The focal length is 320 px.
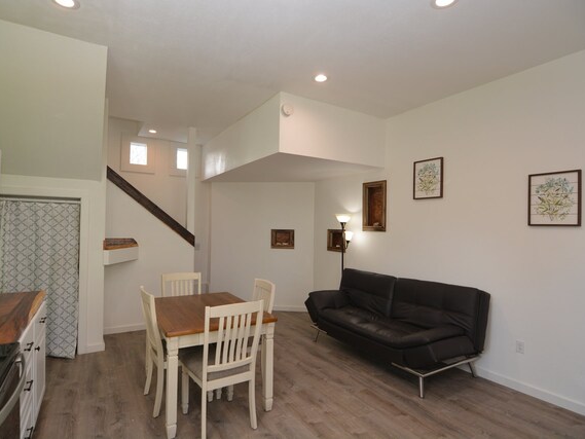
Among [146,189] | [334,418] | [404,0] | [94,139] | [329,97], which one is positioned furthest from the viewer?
[146,189]

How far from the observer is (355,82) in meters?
3.29

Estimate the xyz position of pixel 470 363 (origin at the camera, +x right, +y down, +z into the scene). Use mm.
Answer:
(1805, 1468, 3357)

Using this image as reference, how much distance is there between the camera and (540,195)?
2.98 m

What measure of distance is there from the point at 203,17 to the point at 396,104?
2.49 meters

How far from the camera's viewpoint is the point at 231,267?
19.1ft

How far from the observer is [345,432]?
2.35 meters

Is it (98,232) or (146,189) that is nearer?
(98,232)

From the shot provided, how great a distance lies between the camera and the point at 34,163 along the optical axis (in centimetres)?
311

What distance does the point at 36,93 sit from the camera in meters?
2.61

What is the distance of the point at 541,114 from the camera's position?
118 inches

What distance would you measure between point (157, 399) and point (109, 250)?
6.24 ft

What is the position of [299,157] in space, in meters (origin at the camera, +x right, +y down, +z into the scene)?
(0.08, -0.73, 3.78)

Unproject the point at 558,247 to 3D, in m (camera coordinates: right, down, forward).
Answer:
(2.28, 0.24, 2.86)

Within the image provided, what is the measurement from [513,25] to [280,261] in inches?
174

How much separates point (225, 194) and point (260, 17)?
12.6ft

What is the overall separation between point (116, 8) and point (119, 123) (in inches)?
143

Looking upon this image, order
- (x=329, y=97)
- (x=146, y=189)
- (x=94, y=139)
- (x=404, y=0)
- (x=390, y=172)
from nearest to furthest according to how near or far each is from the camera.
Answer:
(x=404, y=0)
(x=94, y=139)
(x=329, y=97)
(x=390, y=172)
(x=146, y=189)

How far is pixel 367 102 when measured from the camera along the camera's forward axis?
3.82 meters

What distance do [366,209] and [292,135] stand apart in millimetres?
1679

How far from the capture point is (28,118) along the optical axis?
2.74 meters

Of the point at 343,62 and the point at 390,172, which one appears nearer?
the point at 343,62
